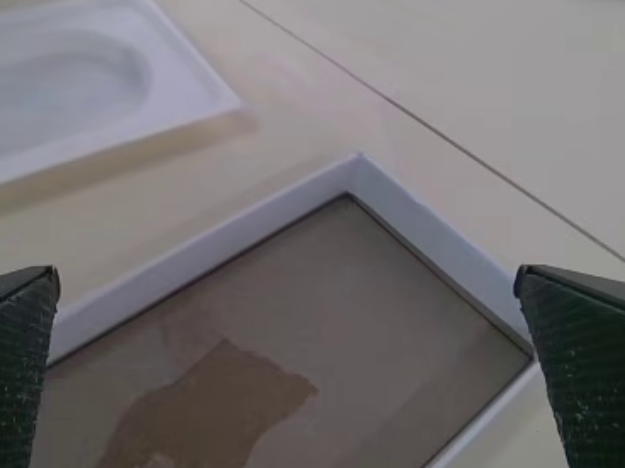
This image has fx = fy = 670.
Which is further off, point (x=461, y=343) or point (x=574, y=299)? Point (x=461, y=343)
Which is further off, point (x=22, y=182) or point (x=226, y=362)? Point (x=22, y=182)
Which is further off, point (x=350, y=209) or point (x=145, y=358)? Point (x=350, y=209)
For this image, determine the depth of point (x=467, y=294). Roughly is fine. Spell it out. Two hundred forty-three millimetres
